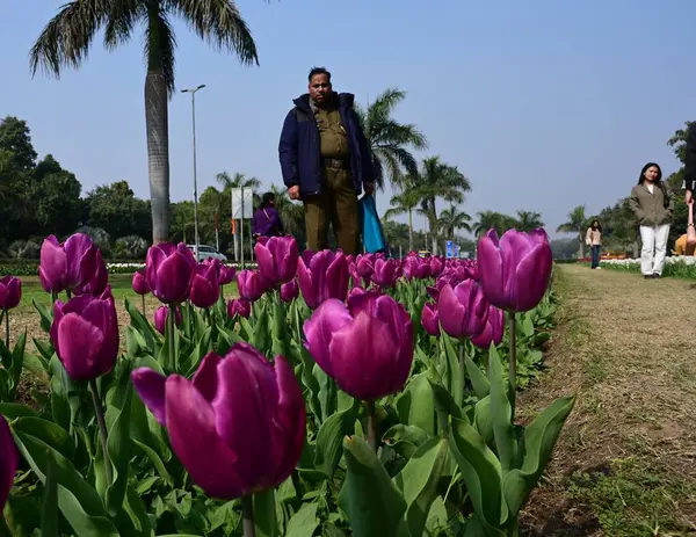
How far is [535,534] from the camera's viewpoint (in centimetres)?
141

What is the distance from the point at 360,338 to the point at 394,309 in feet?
0.28

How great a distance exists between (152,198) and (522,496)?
15.4m

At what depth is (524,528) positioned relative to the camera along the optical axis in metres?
1.46

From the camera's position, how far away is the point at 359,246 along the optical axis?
5625 millimetres

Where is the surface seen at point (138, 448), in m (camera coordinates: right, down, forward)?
(-0.53, 0.45, 1.61)

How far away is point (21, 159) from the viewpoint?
54.8 m

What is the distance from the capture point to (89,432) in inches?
70.2

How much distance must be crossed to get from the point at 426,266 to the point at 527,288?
270 cm

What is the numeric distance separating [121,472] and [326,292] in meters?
0.80

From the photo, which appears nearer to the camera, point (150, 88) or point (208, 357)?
point (208, 357)

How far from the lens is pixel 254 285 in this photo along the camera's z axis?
111 inches

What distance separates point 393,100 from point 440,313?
93.4 feet

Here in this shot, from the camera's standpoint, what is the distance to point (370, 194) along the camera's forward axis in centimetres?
508

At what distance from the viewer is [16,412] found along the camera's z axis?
1.53 meters

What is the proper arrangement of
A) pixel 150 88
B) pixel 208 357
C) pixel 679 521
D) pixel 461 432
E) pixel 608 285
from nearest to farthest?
pixel 208 357
pixel 461 432
pixel 679 521
pixel 608 285
pixel 150 88

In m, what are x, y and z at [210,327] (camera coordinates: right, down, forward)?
(-0.52, 0.22, 2.42)

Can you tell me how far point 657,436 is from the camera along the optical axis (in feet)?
5.95

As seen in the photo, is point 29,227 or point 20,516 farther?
point 29,227

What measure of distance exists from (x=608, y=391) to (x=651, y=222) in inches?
300

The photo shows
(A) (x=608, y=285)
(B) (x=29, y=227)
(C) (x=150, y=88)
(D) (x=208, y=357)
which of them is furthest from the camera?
(B) (x=29, y=227)

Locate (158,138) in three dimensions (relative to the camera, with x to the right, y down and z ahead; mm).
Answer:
(-4585, -3140, 15430)

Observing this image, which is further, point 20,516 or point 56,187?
point 56,187
